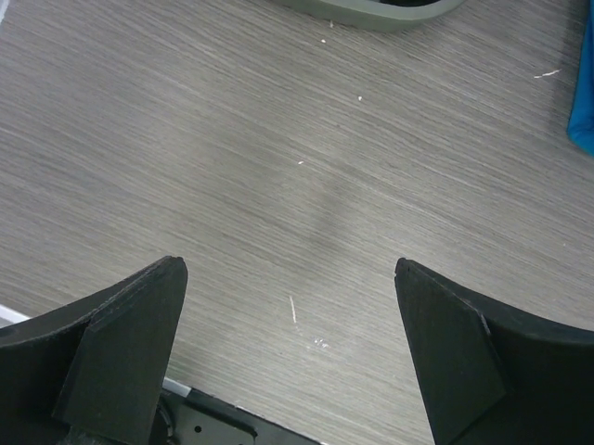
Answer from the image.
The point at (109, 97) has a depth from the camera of 29.9 centimeters.
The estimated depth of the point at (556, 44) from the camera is 30.3 centimeters.
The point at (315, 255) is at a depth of 30.9 centimeters.
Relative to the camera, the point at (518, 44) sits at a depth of 30.2 centimeters.
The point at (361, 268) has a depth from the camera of 31.1 centimeters.
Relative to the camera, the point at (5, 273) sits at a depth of 30.6 centimeters.
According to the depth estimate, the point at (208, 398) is 31.6 centimeters from the camera.
